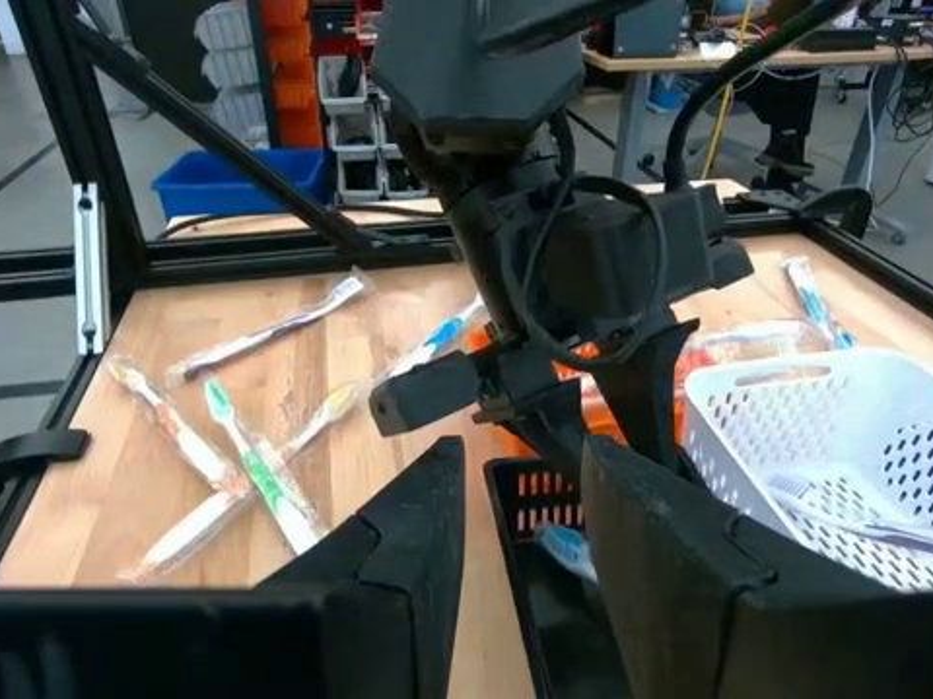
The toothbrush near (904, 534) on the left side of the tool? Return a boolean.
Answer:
false
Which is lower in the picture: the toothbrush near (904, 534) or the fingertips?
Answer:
the toothbrush near (904, 534)
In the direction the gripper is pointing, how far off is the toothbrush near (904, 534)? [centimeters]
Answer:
15.8 cm
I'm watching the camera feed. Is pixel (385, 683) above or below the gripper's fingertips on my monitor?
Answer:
below
